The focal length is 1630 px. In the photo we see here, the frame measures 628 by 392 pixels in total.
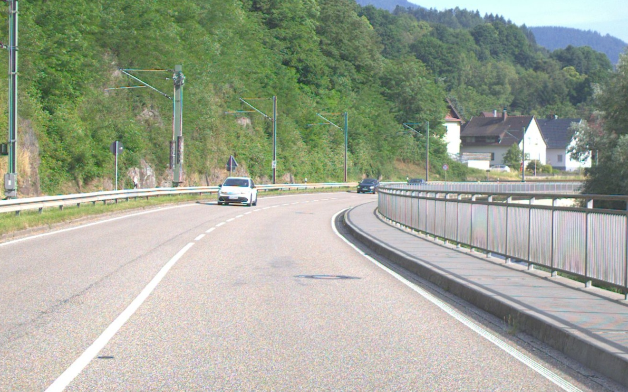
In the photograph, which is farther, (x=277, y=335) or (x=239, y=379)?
(x=277, y=335)

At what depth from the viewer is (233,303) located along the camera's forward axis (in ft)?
65.7

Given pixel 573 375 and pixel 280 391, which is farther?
pixel 573 375

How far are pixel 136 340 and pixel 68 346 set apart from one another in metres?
0.91

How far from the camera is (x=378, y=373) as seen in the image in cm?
1294

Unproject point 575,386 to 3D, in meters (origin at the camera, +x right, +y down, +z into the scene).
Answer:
(1.95, 1.41, 12.17)

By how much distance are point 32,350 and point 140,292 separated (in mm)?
7408

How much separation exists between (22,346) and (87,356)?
99 cm

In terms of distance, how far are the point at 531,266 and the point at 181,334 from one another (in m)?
11.7

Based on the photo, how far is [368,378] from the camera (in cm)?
1252

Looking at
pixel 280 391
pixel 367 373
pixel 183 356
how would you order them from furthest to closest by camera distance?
pixel 183 356 > pixel 367 373 > pixel 280 391

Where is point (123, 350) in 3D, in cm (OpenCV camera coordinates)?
(-166, 135, 1420)

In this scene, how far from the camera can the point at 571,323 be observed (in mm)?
15718

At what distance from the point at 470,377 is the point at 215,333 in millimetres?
3945

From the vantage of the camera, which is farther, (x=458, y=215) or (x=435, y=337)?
(x=458, y=215)

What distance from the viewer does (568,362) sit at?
13.9 meters

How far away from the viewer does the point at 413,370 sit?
43.1ft

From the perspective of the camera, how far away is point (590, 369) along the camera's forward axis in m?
13.5

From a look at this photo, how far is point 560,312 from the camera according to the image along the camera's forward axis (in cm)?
1708

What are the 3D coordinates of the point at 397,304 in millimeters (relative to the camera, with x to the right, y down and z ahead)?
(1037, 1347, 20257)

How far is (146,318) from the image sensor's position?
17575 millimetres

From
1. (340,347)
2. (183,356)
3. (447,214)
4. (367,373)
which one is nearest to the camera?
(367,373)

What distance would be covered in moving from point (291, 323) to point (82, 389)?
5.98 m
